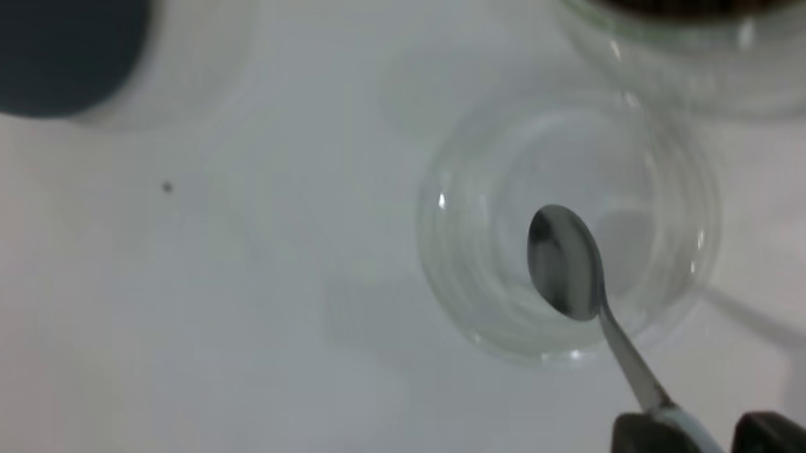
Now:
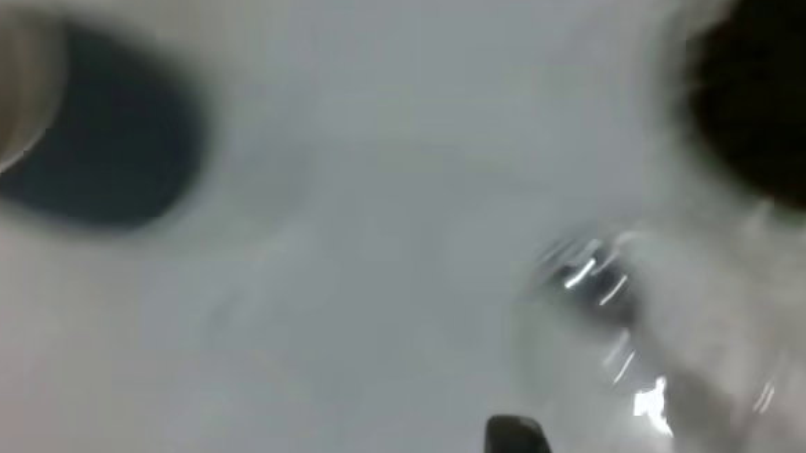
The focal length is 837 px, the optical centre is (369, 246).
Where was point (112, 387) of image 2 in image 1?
[74, 297]
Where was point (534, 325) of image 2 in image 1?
[452, 217]
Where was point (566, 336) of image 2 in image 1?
[484, 227]
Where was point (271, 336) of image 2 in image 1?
[206, 240]
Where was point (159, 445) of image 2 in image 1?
[115, 353]
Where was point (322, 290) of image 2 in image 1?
[250, 191]
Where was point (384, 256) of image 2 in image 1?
[306, 150]
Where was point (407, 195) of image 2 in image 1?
[325, 83]
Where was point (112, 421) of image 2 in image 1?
[75, 331]
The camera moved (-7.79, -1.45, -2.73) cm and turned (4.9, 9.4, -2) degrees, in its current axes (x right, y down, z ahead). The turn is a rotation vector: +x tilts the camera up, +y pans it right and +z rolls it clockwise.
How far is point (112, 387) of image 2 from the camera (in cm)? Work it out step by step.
In image 1: (74, 297)
Lens distortion: small
With the camera's turn undone = (74, 297) rotated by (-4.9, -9.4, 2) degrees = (-98, 362)
Shift in x = -98 − 112 = -210 px
Pixels from centre = -98 − 369 = -467 px
Depth = (focal length × move right − pixels from centre × move ahead) ÷ shift = (837 × (-7.79) − (-467) × (-2.73)) ÷ (-210) = (-6520.23 − 1274.91) ÷ (-210) = -7795.14 ÷ (-210) = 37.1 cm
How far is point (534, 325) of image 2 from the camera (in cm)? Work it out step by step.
In image 1: (452, 217)
Lens distortion: small
With the camera's turn undone = (452, 217) rotated by (-4.9, -9.4, 2) degrees = (314, 289)
Shift in x = 314 − 534 = -220 px
Pixels from centre = 314 − 369 = -55 px
Depth = (focal length × move right − pixels from centre × move ahead) ÷ shift = (837 × (-7.79) − (-55) × (-2.73)) ÷ (-220) = (-6520.23 − 150.15) ÷ (-220) = -6670.38 ÷ (-220) = 30.3 cm
